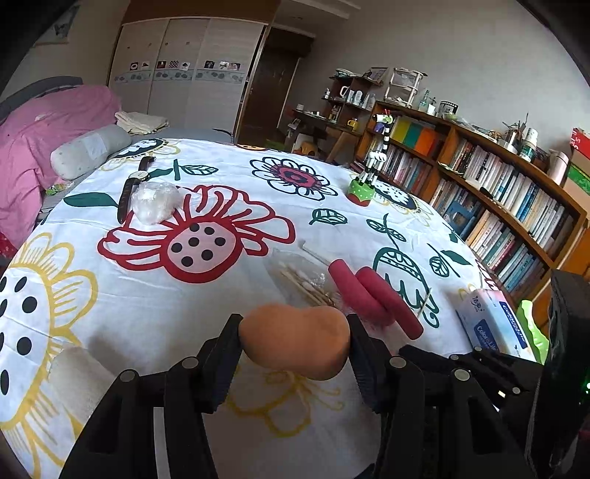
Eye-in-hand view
Need to know the nearer one: the point at column 486, row 209 or the point at column 363, row 296. Answer in a sentence. Answer: From the camera's viewpoint, the closer of the point at column 486, row 209 and the point at column 363, row 296 is the point at column 363, row 296.
Say the depth of the point at column 268, row 310. Give it in cm. Answer in a sentence. Answer: The camera sees the point at column 268, row 310 at a depth of 10.4 centimeters.
Depth difference? the point at column 248, row 140 vs. the point at column 244, row 250. Give it in cm. Answer in a sentence. Answer: The difference in camera distance, the point at column 248, row 140 minus the point at column 244, row 250, is 298.0 centimeters.
nearer the camera? the point at column 289, row 175 or the point at column 435, row 186
Answer in a sentence. Answer: Comparing the point at column 289, row 175 and the point at column 435, row 186, the smaller distance from the camera belongs to the point at column 289, row 175.
